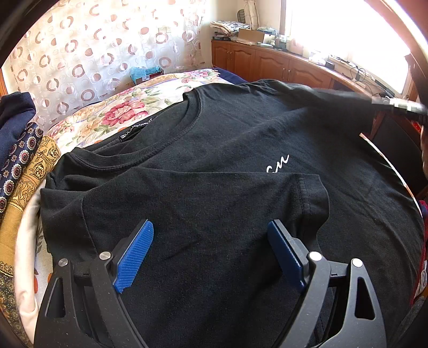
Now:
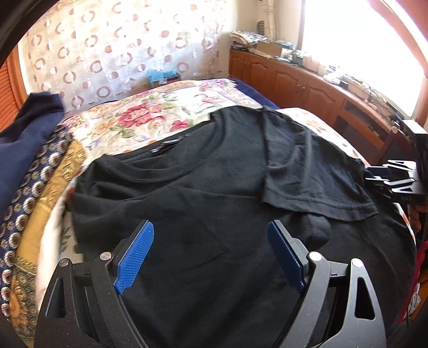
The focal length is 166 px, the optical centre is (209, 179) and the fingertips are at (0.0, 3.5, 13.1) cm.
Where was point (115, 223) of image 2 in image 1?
[76, 214]
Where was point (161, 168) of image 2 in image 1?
[128, 152]
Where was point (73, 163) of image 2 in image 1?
[45, 160]
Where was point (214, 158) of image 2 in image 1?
[185, 135]
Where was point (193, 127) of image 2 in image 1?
[165, 108]
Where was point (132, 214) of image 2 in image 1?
[91, 202]
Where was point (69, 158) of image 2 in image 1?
[41, 155]
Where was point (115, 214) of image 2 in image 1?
[76, 204]
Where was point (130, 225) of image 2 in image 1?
[90, 214]
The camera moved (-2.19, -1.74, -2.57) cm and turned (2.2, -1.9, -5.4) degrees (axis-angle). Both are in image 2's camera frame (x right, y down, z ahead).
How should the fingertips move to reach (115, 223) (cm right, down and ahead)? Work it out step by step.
In image 1: (76, 214)
Lens distortion: too large to triangulate
Depth ≈ 13.0 cm
Right of the camera ≈ -8.6 cm
Down from the camera ≈ 4.0 cm
Offset = (right, down, depth) − fingertips = (-8.6, 4.0, 13.0) − (0.0, 3.5, 13.1) = (-8.6, 0.5, -0.1) cm
Is that point where the fingertips would close? no
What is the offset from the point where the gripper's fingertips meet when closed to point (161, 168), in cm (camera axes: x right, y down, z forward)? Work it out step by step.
In image 1: (128, 152)
Lens distortion: too large to triangulate
Depth ≈ 19.3 cm
Right of the camera ≈ -5.8 cm
Down from the camera ≈ -1.3 cm
Offset = (right, down, depth) − fingertips = (-5.8, -1.3, 19.3) − (0.0, 3.5, 13.1) = (-5.8, -4.8, 6.2) cm
Is that point where the fingertips would close? no
